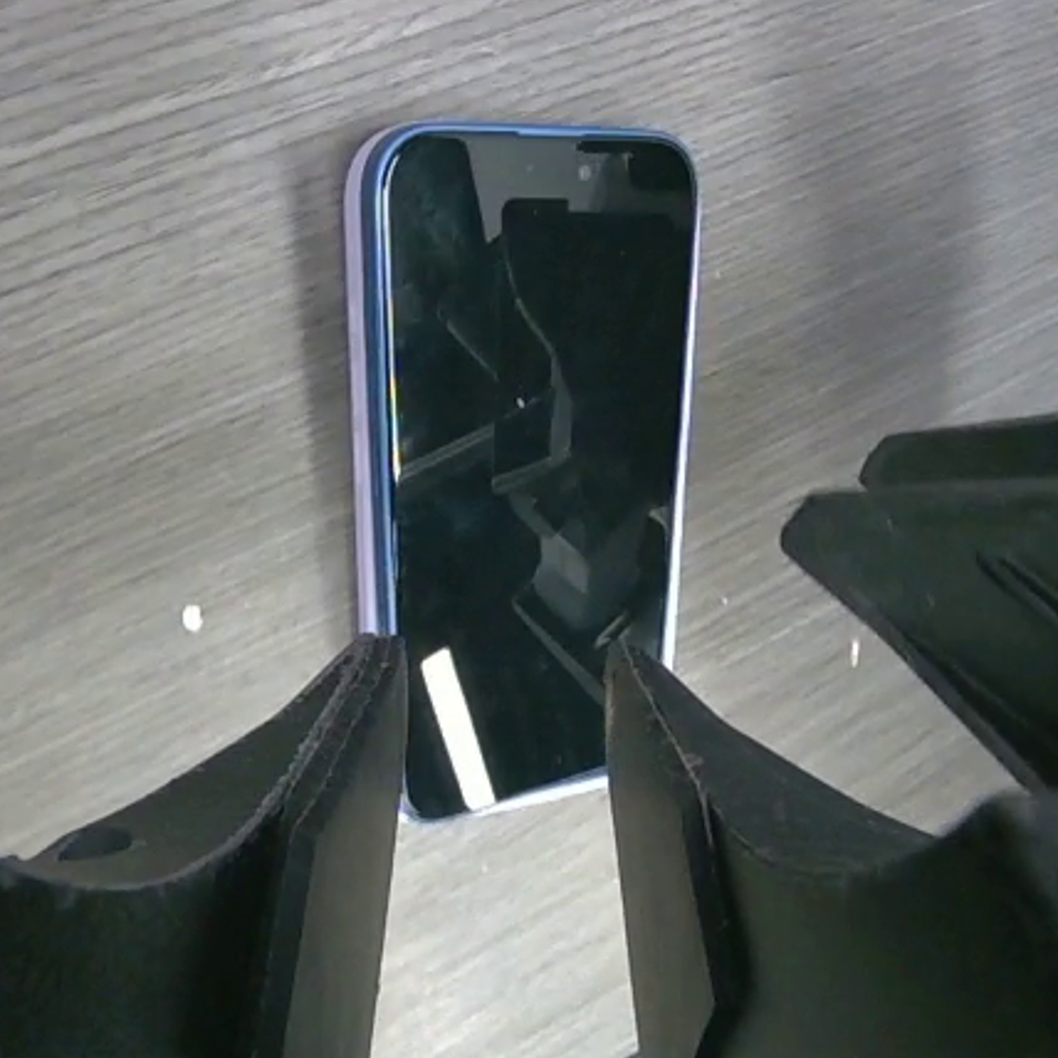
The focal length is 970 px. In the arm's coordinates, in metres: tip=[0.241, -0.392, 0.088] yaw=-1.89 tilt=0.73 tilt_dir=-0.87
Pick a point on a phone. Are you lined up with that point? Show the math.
Phone: pixel (517, 253)
Where the gripper would land if it went straight down: (394, 568)
Offset right in the image ≈ 0.025 m
Offset up in the image ≈ 0.060 m
Image right, in the arm's axes = (cos(yaw), sin(yaw)) = (cos(-1.89), sin(-1.89)) = (-0.314, -0.949)
Image up, in the arm's axes = (-sin(yaw), cos(yaw)) = (0.949, -0.314)
Move = offset right × image right + offset up × image up = 0.025 × (-0.314, -0.949) + 0.060 × (0.949, -0.314) = (0.049, -0.043) m
Goal = tip + move = (0.241, -0.392) + (0.049, -0.043) = (0.290, -0.435) m
Length of the move = √(0.049² + (-0.043)²) = 0.065 m
Lined up (within 0.02 m)? 0.065 ≥ 0.02, so no
